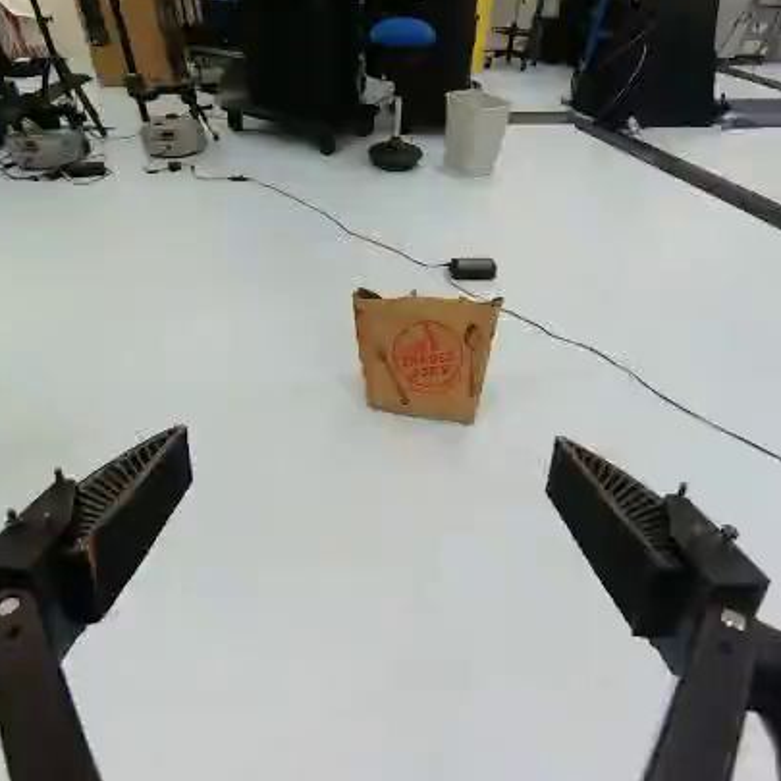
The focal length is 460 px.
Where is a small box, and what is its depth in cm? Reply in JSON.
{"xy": [473, 267], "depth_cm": 179.4}
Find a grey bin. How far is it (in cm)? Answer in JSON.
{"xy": [477, 132], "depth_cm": 243.3}
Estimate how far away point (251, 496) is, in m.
1.07
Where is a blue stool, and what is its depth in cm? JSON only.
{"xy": [400, 33], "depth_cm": 205.6}
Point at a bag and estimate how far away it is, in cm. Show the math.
Position in the image: (429, 357)
Opposite edges: (359, 352), (488, 361)
Apparent span = √((488 - 359)² + (361 - 352)²) = 129 px
Physical span ≈ 33.2 cm
Depth = focal length · physical span / apparent span = 460 · 33.2 / 129 = 118.4 cm
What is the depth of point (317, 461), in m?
1.15
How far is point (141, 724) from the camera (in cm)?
74.4
